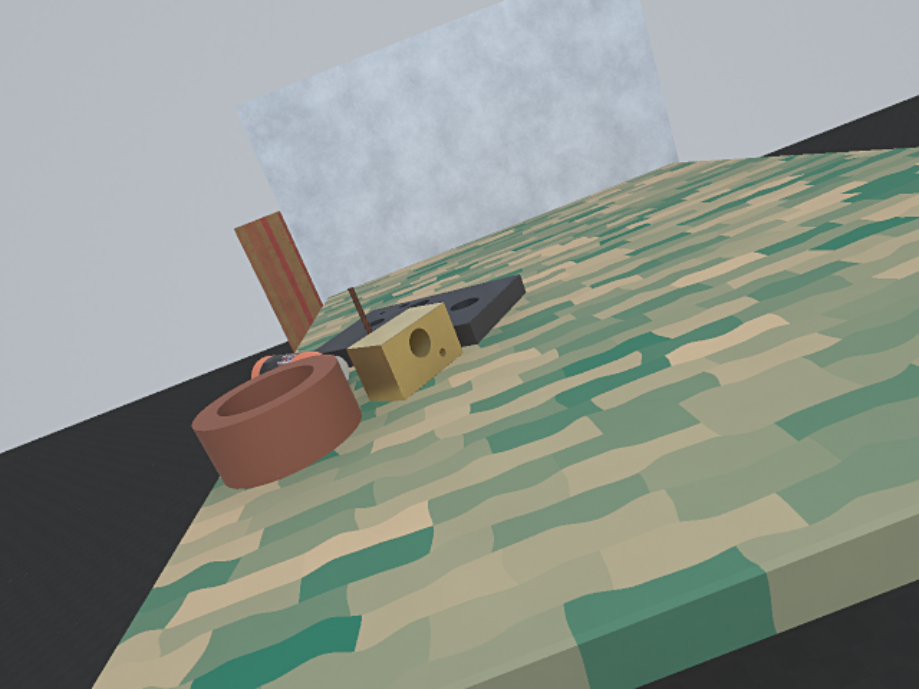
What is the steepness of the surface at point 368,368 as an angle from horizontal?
90°

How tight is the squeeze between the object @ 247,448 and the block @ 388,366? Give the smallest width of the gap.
11 millimeters

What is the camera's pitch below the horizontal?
17°

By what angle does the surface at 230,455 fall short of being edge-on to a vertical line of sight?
0°

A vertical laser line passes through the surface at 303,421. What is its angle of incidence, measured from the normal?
90°

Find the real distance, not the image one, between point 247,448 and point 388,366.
114 millimeters

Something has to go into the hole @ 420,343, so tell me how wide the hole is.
24 millimeters

